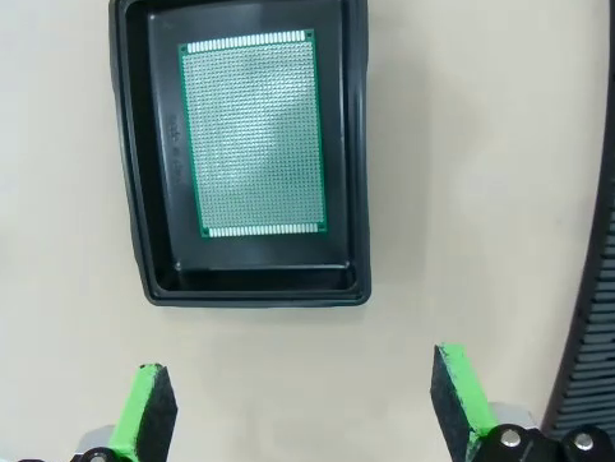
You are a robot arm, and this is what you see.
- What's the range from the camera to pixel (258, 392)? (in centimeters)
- Approx. 32.6 cm.
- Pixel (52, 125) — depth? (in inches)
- Approx. 10.8 in.
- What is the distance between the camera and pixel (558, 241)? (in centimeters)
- Approx. 27.2 cm.
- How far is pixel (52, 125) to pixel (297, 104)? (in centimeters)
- Approx. 16.7 cm.
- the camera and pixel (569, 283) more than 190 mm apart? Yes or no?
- Yes.
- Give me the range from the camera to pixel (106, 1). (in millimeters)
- Approx. 246 mm.
